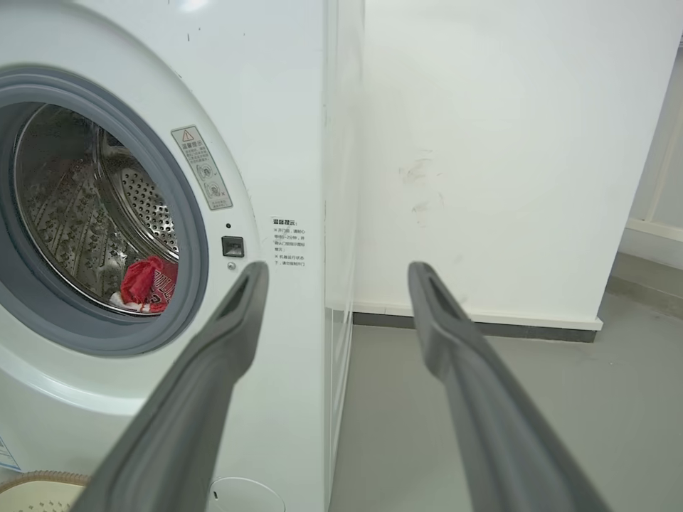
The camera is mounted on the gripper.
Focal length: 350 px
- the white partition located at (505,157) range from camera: 868 millimetres
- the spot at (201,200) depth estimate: 347 millimetres
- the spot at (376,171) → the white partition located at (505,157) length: 318 millimetres
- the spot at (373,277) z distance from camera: 1042 millimetres
